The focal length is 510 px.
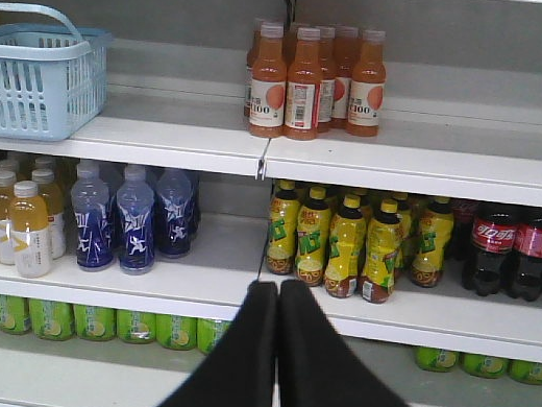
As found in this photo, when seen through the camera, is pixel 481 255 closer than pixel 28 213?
No

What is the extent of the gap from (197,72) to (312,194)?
406mm

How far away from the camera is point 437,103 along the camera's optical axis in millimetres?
1119

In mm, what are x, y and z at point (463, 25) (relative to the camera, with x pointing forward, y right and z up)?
(1052, 395, 366)

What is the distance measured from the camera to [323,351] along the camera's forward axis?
0.086 meters

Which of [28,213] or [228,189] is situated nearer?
[28,213]

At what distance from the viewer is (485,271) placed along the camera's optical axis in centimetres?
103.2

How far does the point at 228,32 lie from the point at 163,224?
43.9cm

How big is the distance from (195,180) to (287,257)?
27.0 centimetres

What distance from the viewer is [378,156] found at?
0.898m

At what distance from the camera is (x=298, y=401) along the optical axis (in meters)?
0.076

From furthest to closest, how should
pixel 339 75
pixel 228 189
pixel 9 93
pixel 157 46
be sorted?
1. pixel 228 189
2. pixel 157 46
3. pixel 339 75
4. pixel 9 93

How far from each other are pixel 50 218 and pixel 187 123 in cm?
32.4

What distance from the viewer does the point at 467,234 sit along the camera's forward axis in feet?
3.601

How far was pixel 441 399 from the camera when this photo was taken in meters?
1.133

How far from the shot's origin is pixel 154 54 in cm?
115.1

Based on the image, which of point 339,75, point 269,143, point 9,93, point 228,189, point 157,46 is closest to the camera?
point 9,93

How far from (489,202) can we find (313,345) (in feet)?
3.323

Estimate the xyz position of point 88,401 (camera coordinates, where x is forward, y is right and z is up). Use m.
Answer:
(1.075, -0.373, -0.403)

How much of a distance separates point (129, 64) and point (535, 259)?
37.29 inches

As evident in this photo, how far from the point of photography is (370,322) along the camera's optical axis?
952mm

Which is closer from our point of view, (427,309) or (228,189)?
(427,309)

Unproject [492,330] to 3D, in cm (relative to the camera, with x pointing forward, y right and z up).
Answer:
(95.9, 40.8, -23.4)
